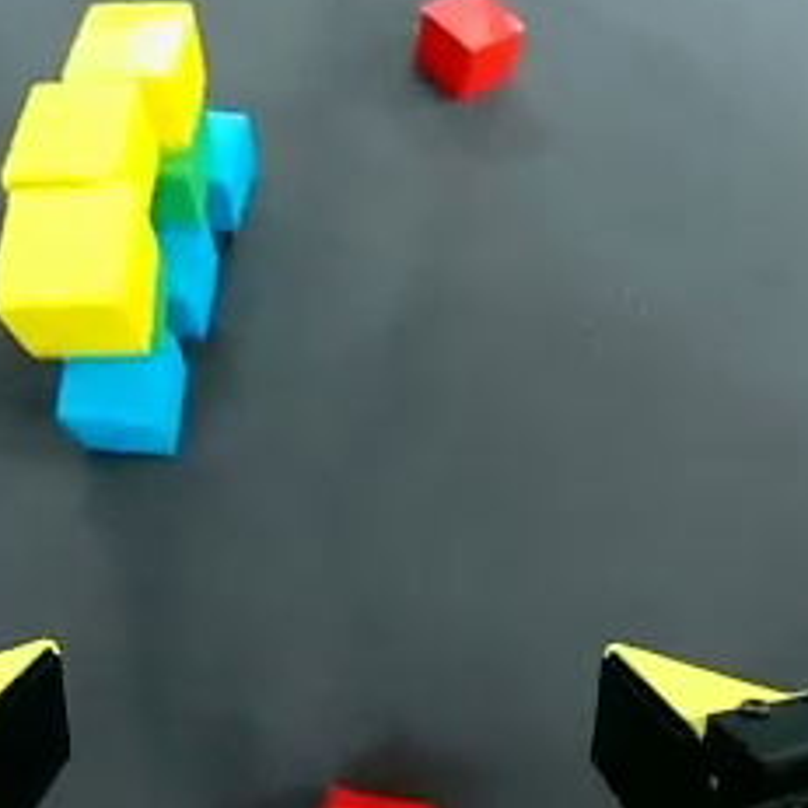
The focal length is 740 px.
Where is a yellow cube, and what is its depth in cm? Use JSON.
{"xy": [78, 257], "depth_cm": 15.2}
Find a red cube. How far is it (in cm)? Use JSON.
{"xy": [470, 36], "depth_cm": 25.5}
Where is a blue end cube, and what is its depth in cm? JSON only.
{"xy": [120, 404], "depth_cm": 20.1}
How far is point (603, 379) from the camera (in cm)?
24.1
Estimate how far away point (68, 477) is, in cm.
22.5
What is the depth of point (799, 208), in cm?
27.2
